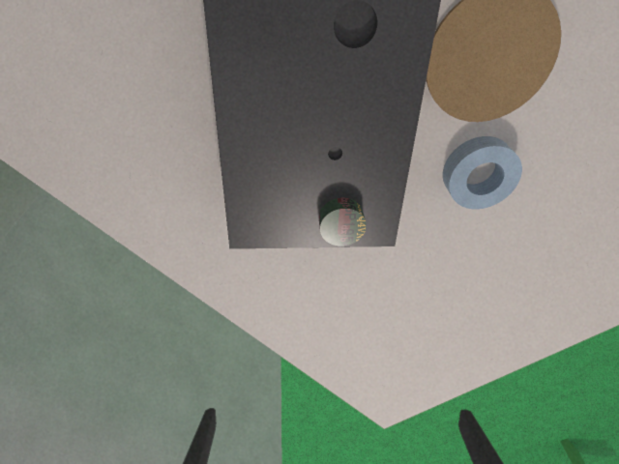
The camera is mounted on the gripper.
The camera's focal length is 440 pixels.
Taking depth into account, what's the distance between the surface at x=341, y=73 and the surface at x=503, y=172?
0.180m
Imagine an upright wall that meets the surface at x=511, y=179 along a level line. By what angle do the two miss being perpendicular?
0 deg
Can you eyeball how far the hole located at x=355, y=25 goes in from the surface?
0.009m
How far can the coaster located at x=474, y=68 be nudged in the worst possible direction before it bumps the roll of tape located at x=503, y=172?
0.015m
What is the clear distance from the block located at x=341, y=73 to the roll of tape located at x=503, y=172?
0.049m
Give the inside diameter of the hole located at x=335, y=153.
0.010m
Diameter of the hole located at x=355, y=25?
0.026m
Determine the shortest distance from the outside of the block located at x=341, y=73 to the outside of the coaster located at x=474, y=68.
0.015m
